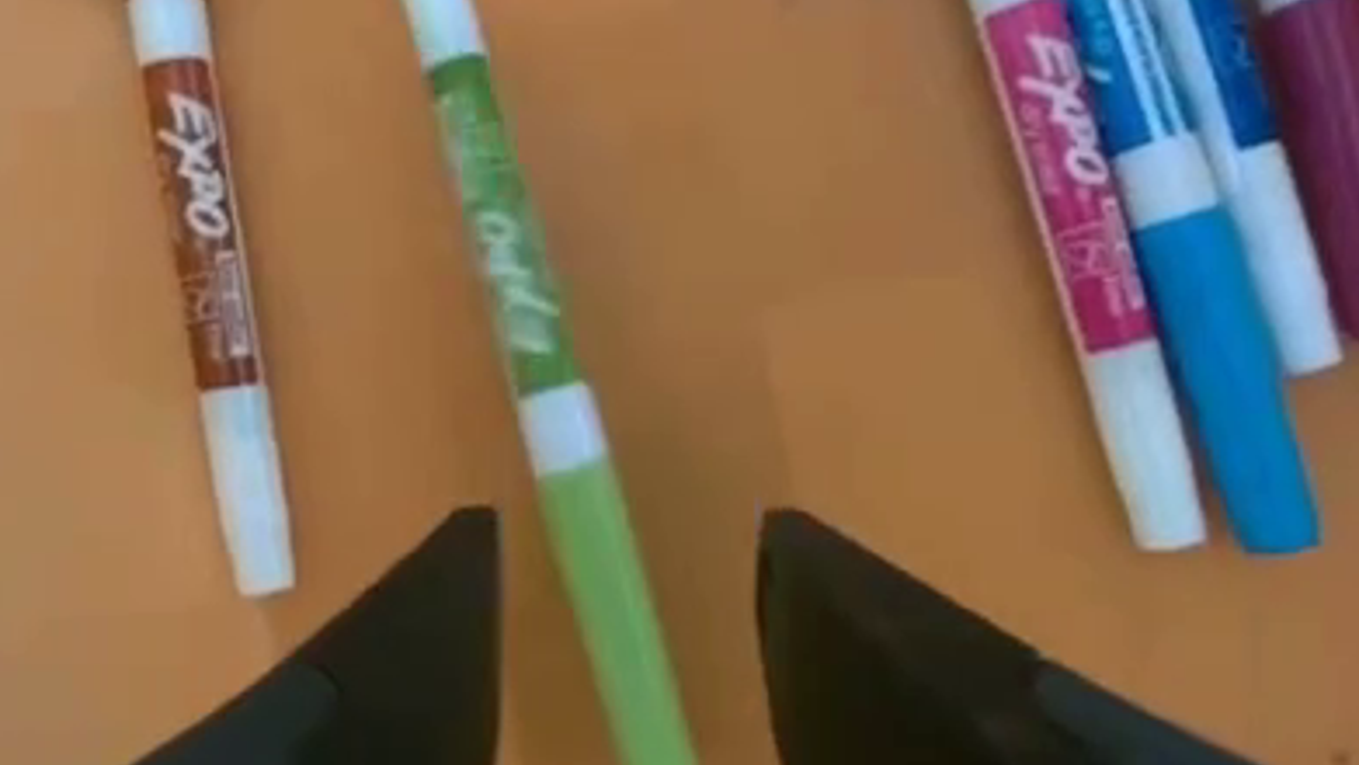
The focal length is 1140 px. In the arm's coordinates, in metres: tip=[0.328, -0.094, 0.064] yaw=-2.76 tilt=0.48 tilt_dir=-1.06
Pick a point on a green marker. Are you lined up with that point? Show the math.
Green marker: at (568, 450)
Going straight down, the gripper lands at: (623, 583)
Offset right in the picture ≈ -0.007 m
Offset up in the picture ≈ 0.018 m
Picture right, in the arm's axes = (cos(yaw), sin(yaw)) = (cos(-2.76), sin(-2.76)) = (-0.928, -0.372)
Picture up, in the arm's axes = (-sin(yaw), cos(yaw)) = (0.372, -0.928)
Move = offset right × picture right + offset up × picture up = -0.007 × (-0.928, -0.372) + 0.018 × (0.372, -0.928) = (0.013, -0.014) m
New position = tip + move = (0.328, -0.094) + (0.013, -0.014) = (0.341, -0.108) m
Distance to move = √(0.013² + (-0.014)²) = 0.019 m
Lined up (within 0.02 m)? 0.019 < 0.02, so yes
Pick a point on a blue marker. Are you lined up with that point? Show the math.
Blue marker: at (1186, 231)
Going straight down, the gripper lands at: (623, 583)
Offset right in the picture ≈ 0.073 m
Offset up in the picture ≈ 0.045 m
Picture right, in the arm's axes = (cos(yaw), sin(yaw)) = (cos(-2.76), sin(-2.76)) = (-0.928, -0.372)
Picture up, in the arm's axes = (-sin(yaw), cos(yaw)) = (0.372, -0.928)
Move = offset right × picture right + offset up × picture up = 0.073 × (-0.928, -0.372) + 0.045 × (0.372, -0.928) = (-0.051, -0.069) m
New position = tip + move = (0.328, -0.094) + (-0.051, -0.069) = (0.277, -0.163) m
Distance to move = √((-0.051)² + (-0.069)²) = 0.086 m
Lined up (within 0.02 m)? 0.086 ≥ 0.02, so no
